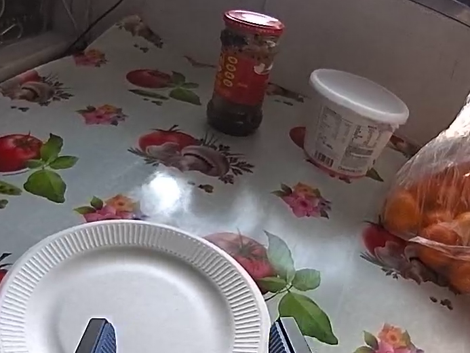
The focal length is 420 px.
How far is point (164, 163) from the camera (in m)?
0.409
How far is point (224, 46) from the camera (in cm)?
42.0
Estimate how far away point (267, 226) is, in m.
0.358
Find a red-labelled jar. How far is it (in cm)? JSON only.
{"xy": [251, 34], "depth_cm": 39.4}
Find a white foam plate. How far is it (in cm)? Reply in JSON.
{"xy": [187, 313], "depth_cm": 27.8}
